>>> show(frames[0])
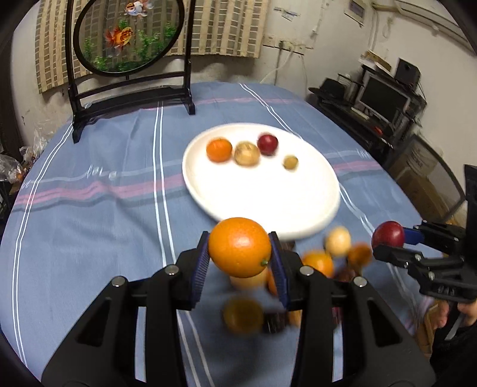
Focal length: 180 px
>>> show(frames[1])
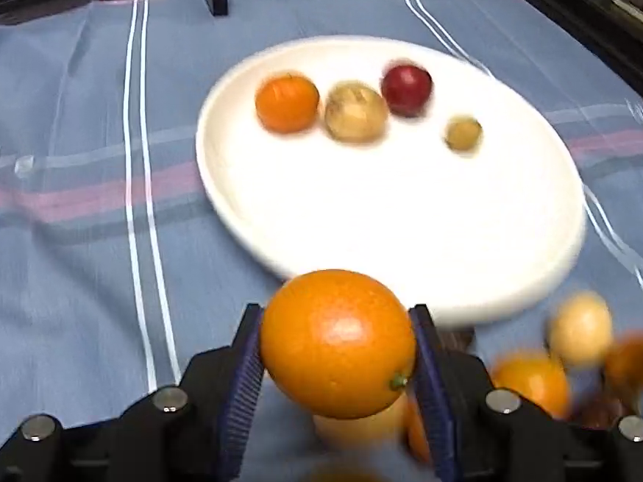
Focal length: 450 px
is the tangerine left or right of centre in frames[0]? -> Right
